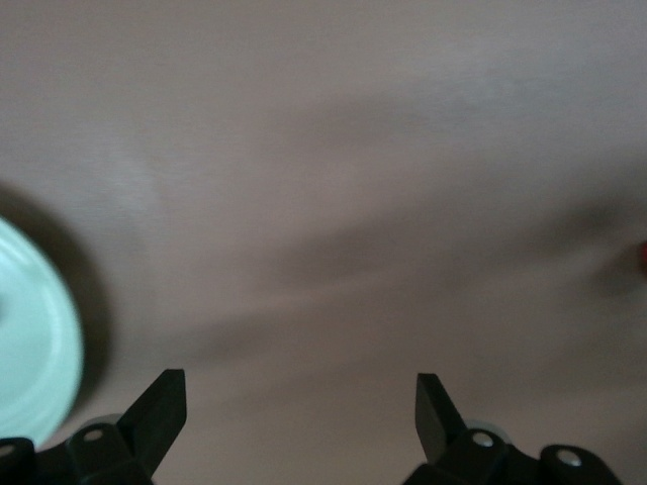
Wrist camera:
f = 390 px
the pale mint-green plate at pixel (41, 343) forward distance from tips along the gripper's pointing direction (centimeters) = 9
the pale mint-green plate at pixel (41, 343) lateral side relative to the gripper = left
